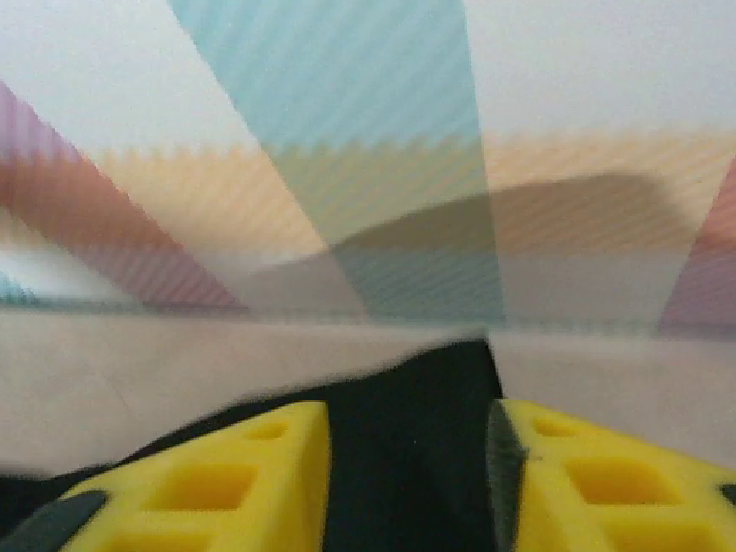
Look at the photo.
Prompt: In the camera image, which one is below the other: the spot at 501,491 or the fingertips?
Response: In the camera image, the spot at 501,491 is below the fingertips.

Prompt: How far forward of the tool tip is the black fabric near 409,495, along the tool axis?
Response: It's 126 millimeters.

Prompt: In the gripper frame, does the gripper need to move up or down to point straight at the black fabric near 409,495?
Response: Shift down.

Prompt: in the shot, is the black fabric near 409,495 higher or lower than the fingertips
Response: The black fabric near 409,495 is lower in the shot.

